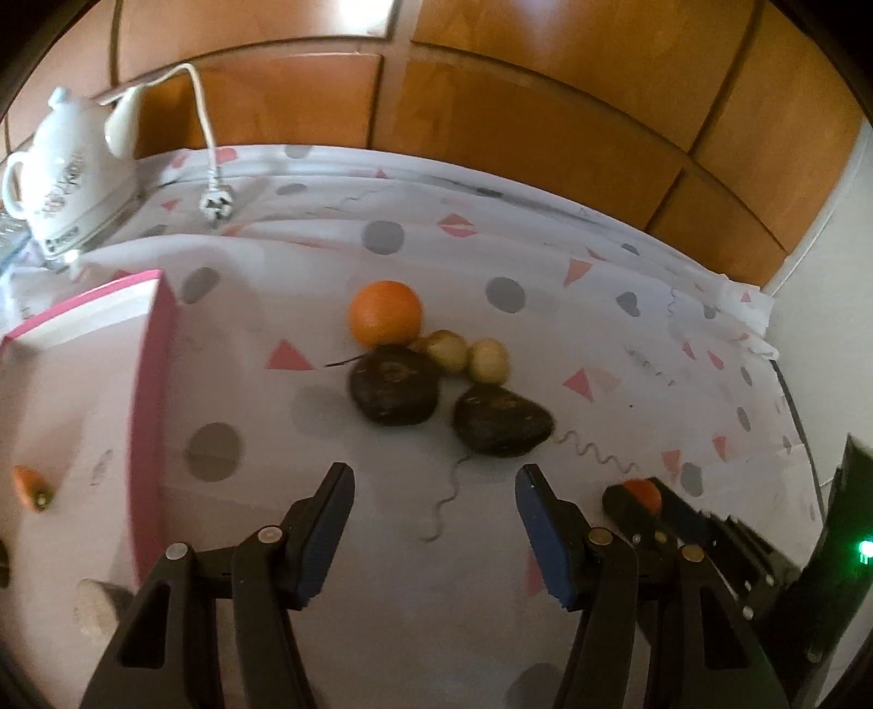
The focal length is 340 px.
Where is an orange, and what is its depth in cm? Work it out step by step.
Location: (386, 312)
Endpoints: (348, 317), (423, 309)
Size in pixels = √((423 - 348)² + (317 - 309)²) = 75 px
Actual size ≈ 3.9 cm
Depth = focal length · actual size / size in pixels = 340 · 3.9 / 75 = 17.7 cm
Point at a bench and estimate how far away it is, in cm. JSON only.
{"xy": [601, 328], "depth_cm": 24.8}
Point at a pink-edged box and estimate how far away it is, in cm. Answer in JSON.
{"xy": [156, 393], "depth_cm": 12.5}
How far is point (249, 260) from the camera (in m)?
0.19
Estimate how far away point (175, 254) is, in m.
0.18
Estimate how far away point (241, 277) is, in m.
0.18
